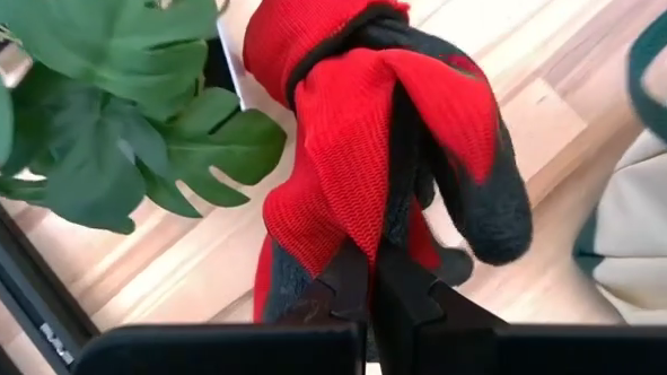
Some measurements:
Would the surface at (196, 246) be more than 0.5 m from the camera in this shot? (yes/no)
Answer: no
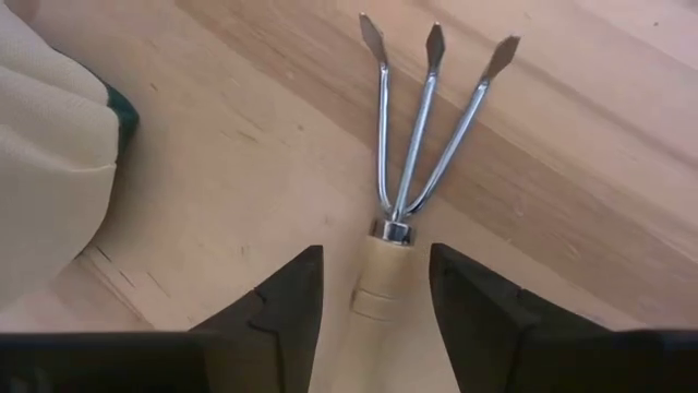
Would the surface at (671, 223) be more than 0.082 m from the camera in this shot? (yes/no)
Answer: yes
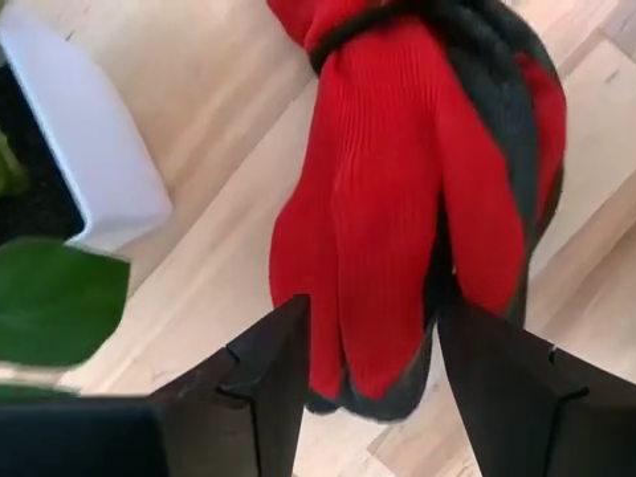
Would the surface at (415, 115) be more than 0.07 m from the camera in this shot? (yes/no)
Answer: yes
